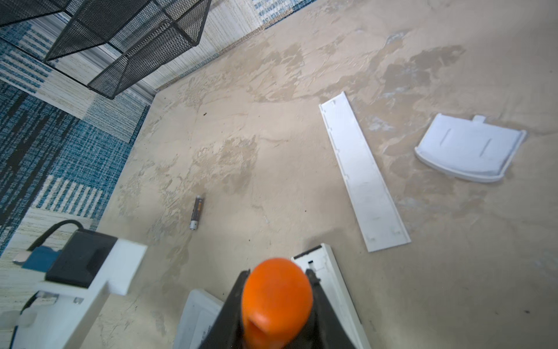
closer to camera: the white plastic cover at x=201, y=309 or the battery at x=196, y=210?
white plastic cover
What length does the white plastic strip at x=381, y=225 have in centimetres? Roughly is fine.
15
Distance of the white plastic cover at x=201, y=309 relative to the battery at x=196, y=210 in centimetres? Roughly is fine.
11
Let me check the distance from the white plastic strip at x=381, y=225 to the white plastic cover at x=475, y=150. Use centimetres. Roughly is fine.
8
